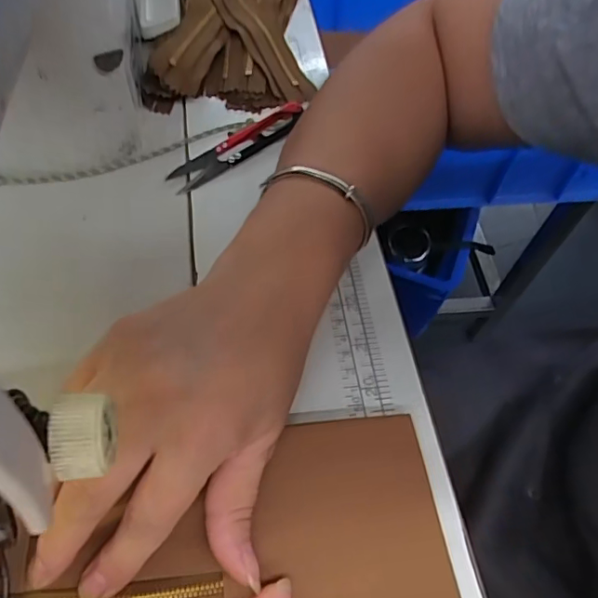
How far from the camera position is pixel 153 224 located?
32.8 centimetres

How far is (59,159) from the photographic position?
0.323 m

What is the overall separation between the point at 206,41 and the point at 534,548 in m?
0.433

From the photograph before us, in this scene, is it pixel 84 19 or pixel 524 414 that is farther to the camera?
pixel 524 414

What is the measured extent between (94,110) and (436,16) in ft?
0.678

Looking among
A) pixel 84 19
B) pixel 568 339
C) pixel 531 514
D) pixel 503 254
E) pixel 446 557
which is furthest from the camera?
pixel 503 254

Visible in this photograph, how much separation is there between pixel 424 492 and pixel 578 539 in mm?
209

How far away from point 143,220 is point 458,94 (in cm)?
20.1

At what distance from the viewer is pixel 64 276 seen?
11.73 inches

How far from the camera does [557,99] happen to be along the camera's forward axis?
0.925 ft

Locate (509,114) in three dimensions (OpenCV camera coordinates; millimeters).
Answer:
(110, -97, 300)

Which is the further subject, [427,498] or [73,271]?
[73,271]

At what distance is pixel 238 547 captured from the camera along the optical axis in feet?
0.661

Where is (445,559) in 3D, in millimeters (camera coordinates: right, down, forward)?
(60, 108, 217)

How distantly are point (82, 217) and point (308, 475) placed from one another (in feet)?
0.674

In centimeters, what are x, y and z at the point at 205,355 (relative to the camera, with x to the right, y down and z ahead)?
(-3.7, 2.2, 19.9)

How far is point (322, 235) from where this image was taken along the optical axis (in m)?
0.252

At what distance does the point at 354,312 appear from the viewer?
29.4cm

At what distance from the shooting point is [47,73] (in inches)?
11.11

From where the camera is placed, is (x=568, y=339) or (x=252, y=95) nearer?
(x=252, y=95)

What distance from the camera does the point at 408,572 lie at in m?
0.214

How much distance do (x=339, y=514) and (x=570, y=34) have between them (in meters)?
0.243

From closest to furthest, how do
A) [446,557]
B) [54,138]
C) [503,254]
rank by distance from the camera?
[446,557], [54,138], [503,254]
